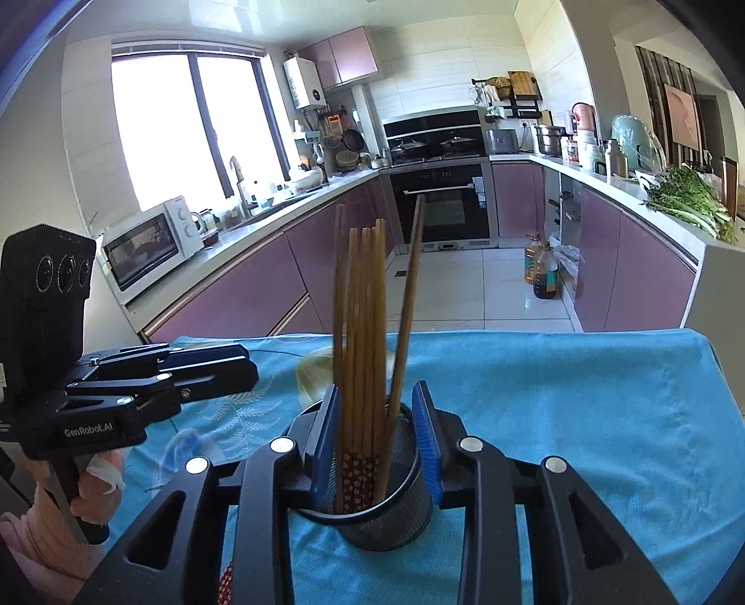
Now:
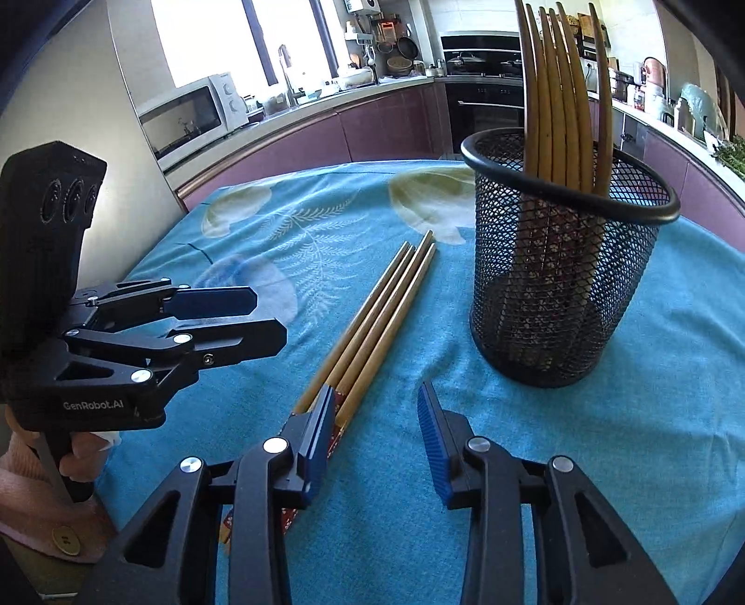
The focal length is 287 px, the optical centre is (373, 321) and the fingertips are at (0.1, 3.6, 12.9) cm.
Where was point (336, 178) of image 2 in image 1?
[259, 358]
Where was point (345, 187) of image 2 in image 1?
[265, 370]
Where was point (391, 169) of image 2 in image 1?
[300, 349]
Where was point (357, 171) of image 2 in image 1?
[276, 349]
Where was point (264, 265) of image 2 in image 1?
[212, 444]
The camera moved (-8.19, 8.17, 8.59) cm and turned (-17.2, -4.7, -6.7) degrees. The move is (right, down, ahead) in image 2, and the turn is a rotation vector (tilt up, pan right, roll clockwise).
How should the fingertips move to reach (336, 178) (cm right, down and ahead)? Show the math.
In image 1: (259, 358)
Lens distortion: too large to triangulate
Estimated depth ≈ 29.3 cm
Right of the camera ≈ -4.2 cm
Down from the camera ≈ -16.2 cm
Offset = (right, down, depth) − fingertips = (-4.2, -16.2, 29.3) − (0.1, 3.6, 12.9) = (-4.3, -19.8, 16.4) cm
Between the fingers? no
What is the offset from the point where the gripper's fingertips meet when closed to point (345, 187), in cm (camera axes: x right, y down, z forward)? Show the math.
In image 1: (265, 370)
Lens distortion: too large to triangulate
Estimated depth ≈ 27.6 cm
Right of the camera ≈ -2.9 cm
Down from the camera ≈ -14.1 cm
Offset = (right, down, depth) − fingertips = (-2.9, -14.1, 27.6) − (0.1, 3.6, 12.9) = (-3.0, -17.7, 14.7) cm
Between the fingers? no
